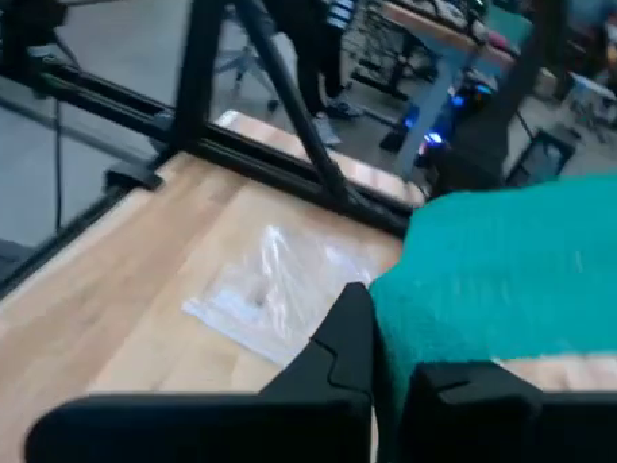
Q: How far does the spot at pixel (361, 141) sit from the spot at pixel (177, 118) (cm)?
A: About 217 cm.
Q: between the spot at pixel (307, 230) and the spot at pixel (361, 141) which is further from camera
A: The spot at pixel (361, 141).
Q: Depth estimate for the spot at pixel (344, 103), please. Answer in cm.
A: About 289 cm.
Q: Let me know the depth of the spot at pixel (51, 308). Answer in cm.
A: About 35 cm.
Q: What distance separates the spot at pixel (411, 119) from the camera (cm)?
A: About 273 cm.
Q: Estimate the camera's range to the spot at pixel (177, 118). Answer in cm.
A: About 57 cm.
